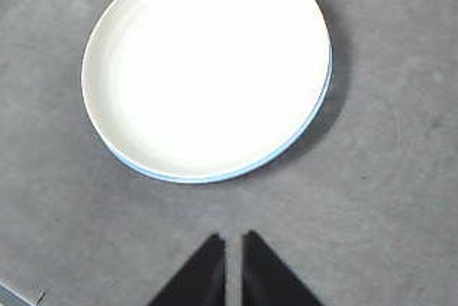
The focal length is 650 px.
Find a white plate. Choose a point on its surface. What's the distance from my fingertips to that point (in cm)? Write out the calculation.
Where the fingertips would meet: at (235, 255), depth ≈ 12.3 cm
White plate: at (207, 64), depth ≈ 53.8 cm
Ahead = object depth - fingertip depth = 53.8 - 12.3 = 41.5 cm
Right of the fingertips ≈ -2.0 cm
Down from the fingertips ≈ -5.7 cm
Straight-line distance = √(ahead² + right² + down²) = √(41.5² + (-2.0)² + (-5.7)²) = 41.9 cm
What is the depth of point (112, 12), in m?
0.576
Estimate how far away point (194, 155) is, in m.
0.497
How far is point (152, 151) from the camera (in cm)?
50.7
